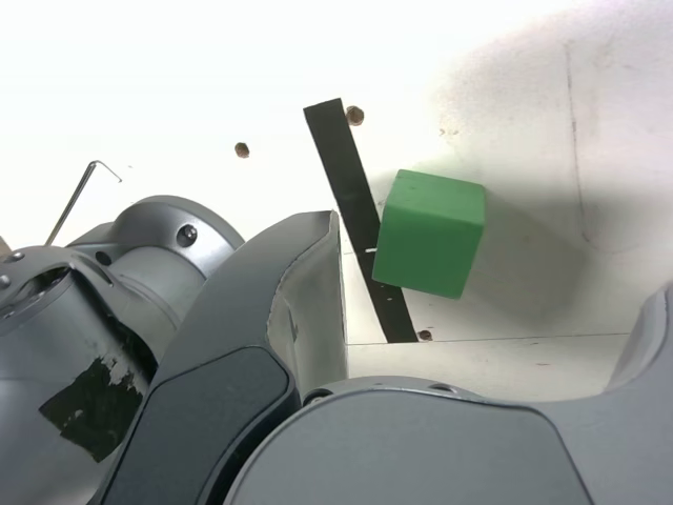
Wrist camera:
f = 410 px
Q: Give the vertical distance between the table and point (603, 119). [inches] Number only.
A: 0.0
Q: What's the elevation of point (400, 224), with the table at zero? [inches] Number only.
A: 1.6
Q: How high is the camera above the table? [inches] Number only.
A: 7.4
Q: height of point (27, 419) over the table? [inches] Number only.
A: 5.0
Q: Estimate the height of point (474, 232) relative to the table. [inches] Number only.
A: 1.6
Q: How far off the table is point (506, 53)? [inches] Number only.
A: 0.0
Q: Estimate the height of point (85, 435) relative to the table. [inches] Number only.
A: 4.6
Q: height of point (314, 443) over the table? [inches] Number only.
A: 6.2
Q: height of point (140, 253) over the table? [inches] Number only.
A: 1.2
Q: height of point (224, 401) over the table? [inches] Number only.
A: 6.0
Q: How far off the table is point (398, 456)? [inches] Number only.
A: 6.2
